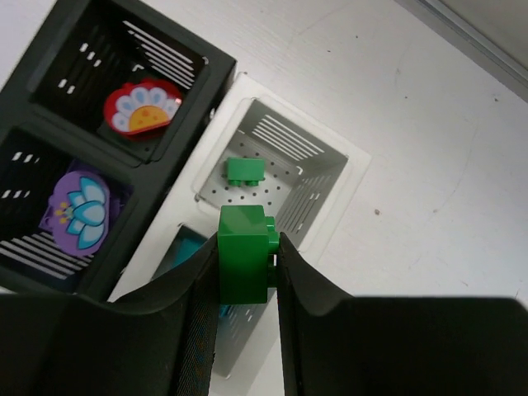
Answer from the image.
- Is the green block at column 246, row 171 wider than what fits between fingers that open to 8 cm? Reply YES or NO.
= NO
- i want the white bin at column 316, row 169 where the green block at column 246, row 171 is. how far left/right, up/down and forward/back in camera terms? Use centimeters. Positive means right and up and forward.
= [-6.0, -0.1, 0.2]
